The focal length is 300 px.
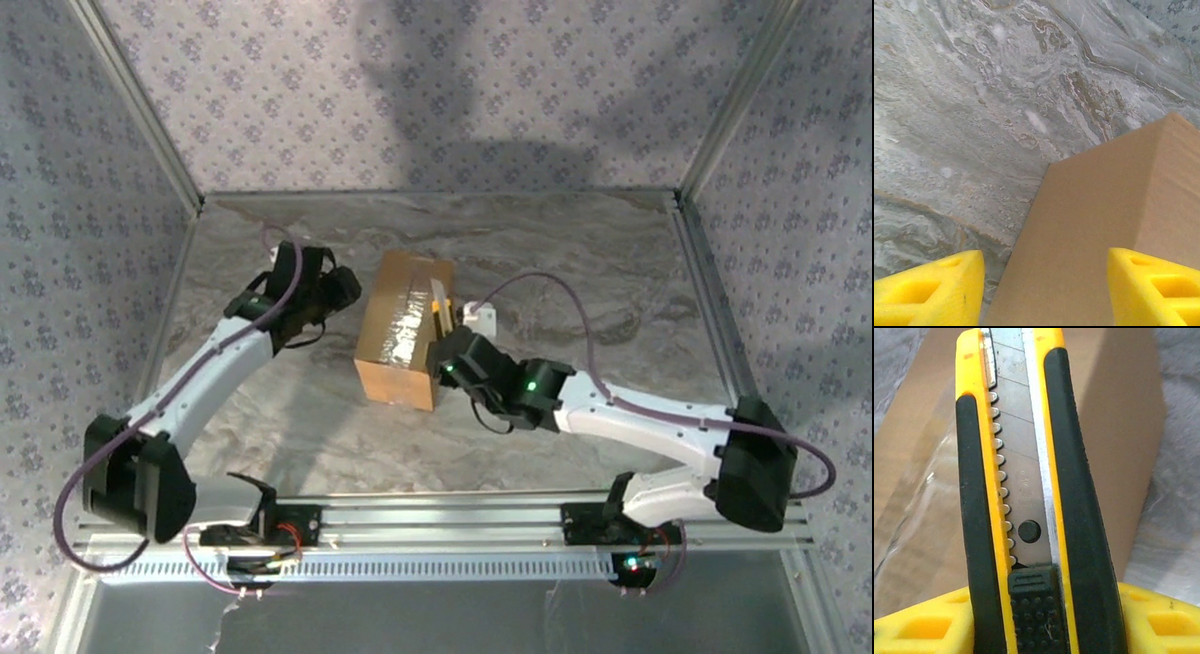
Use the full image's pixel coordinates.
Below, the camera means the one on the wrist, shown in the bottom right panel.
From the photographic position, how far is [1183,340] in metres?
0.301

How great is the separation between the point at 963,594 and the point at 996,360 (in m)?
0.064

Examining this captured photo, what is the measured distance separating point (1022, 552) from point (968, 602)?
0.021 m

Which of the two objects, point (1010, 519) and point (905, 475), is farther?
point (905, 475)

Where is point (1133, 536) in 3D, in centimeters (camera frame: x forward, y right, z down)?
(25.1, 8.3, 3.9)

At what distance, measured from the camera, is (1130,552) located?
25.2 cm

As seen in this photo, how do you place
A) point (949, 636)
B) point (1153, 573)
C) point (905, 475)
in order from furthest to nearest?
1. point (1153, 573)
2. point (905, 475)
3. point (949, 636)

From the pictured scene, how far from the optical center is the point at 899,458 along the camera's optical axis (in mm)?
162

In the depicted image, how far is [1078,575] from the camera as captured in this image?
6.6 centimetres

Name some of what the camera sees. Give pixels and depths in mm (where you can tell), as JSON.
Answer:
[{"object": "metal blade", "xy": [1012, 388], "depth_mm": 78}, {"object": "glossy tape", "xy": [925, 501]}]

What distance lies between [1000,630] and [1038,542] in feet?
0.071

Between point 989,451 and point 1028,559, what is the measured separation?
2.8cm

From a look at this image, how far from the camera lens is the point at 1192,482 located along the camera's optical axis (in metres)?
0.250

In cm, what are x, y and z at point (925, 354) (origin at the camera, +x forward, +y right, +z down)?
(18.7, -7.0, -8.6)

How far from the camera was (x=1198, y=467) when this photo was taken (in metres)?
0.252

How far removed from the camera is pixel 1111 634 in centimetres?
6.3

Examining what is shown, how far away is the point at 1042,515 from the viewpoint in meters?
0.074

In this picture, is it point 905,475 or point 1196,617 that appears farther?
point 905,475
